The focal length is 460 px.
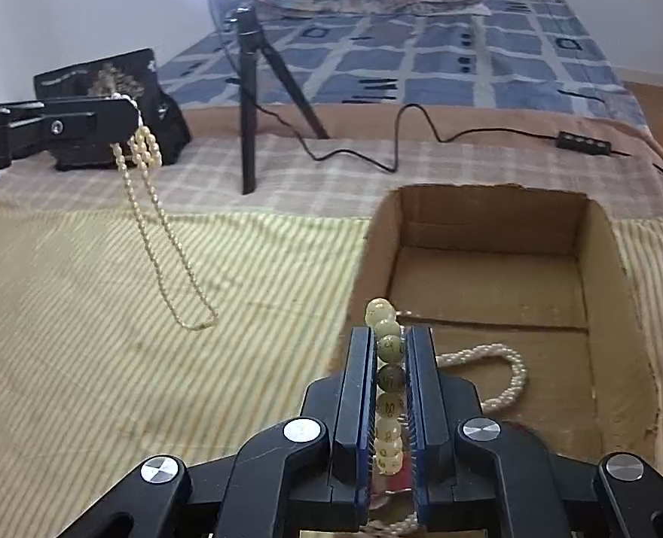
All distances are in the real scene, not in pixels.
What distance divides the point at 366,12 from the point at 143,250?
3.044 ft

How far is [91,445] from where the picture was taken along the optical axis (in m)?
0.292

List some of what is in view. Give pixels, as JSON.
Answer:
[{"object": "white pearl bracelet", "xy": [494, 372]}, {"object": "long pearl necklace", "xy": [159, 240]}]

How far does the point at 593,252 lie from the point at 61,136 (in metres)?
0.341

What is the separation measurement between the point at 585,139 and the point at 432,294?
31.6cm

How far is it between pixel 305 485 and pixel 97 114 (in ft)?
0.518

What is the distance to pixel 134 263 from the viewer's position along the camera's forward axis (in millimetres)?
430

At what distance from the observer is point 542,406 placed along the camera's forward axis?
0.874ft

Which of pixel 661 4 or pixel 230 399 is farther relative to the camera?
pixel 661 4

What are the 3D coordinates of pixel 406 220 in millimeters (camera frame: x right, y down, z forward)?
(61, -40, 374)

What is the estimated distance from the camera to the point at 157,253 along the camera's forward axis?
43.5 centimetres

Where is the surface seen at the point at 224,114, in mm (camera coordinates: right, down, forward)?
(-164, -226, 656)

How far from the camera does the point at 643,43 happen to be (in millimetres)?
1233

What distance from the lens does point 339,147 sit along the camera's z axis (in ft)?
1.771

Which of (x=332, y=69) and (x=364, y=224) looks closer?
(x=364, y=224)

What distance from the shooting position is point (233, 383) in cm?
32.1

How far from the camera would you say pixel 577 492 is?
0.063 meters

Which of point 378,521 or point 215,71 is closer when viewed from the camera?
point 378,521
